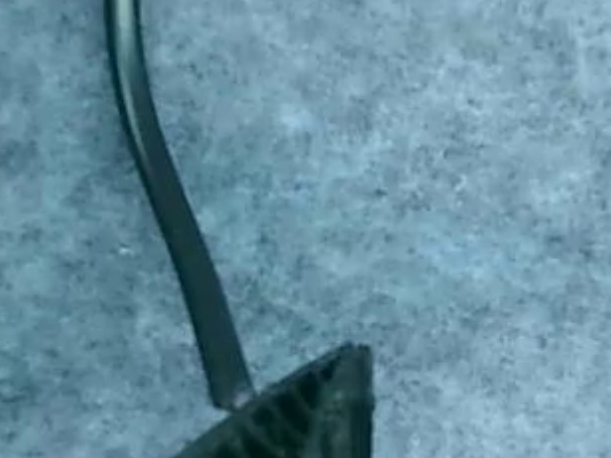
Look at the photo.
From where this photo was taken, how far away is pixel column 418, row 136?
5.4 inches

Given pixel column 253, row 449 and pixel column 22, row 305, return the one farther from the camera.
pixel column 22, row 305

Where along the depth axis is pixel column 249, row 126, counting from the camera?
5.5 inches

What depth does the camera see pixel column 253, row 192 at?
5.4 inches

Tell me the distance from the viewpoint to pixel column 112, row 371.
5.5 inches

How far back from the lens is pixel column 42, row 433?
5.5 inches

